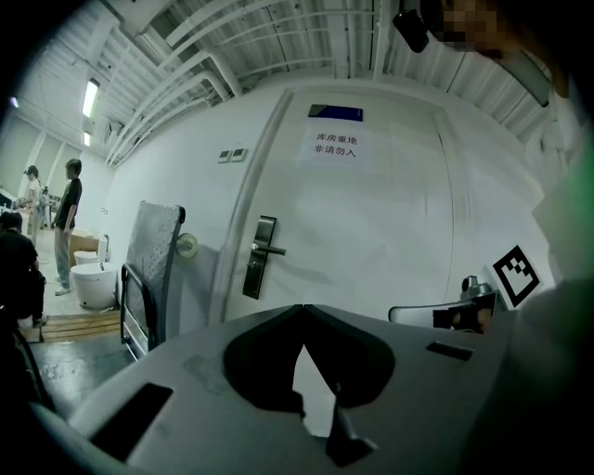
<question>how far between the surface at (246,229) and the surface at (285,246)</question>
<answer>0.185 meters</answer>
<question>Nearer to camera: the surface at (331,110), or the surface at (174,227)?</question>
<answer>The surface at (174,227)</answer>
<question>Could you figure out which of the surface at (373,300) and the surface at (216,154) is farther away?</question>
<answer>The surface at (216,154)</answer>
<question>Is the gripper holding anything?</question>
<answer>No, nothing can be seen held in the gripper's jaws.</answer>
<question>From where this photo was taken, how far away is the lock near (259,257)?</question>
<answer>0.522 meters</answer>
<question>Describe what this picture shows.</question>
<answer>A fisheye view from above a gripper shows a closed white door with a Chinese sign and a metal handle, a folded cart leaning by the wall, and several people in a room to the left.</answer>
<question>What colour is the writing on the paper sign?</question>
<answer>The writing on the paper sign is red.</answer>
